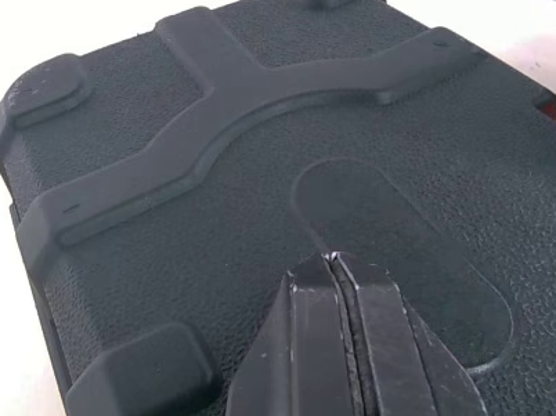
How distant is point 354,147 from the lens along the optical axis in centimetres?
13.5

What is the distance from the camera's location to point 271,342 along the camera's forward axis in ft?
0.235

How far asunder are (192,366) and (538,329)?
64 millimetres

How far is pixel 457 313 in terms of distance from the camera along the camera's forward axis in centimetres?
10.2

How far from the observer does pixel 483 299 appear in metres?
0.104

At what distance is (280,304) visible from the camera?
0.271ft

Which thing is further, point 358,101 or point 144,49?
point 144,49

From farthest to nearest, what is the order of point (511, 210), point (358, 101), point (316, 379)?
point (358, 101) > point (511, 210) > point (316, 379)

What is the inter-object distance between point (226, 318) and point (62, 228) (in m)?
0.047

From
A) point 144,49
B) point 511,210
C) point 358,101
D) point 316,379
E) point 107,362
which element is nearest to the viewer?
point 316,379

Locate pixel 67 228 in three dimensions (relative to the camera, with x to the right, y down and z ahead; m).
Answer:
(-0.048, 0.005, 0.125)

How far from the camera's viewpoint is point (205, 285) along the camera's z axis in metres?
0.112

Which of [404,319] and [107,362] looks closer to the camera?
[404,319]

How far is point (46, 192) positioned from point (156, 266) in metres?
0.040

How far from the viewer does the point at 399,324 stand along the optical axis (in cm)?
7.3

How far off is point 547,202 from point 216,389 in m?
0.083

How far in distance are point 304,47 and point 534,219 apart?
0.282 ft

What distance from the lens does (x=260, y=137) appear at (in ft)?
0.460

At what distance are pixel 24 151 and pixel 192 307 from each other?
0.257ft

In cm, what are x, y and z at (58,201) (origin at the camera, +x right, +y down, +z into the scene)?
(-5.3, -0.2, 13.3)

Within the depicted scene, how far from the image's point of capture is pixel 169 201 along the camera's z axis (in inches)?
5.12

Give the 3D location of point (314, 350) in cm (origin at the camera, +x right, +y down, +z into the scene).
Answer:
(0.4, 1.8, 6.6)

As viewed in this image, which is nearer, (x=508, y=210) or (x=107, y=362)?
(x=107, y=362)
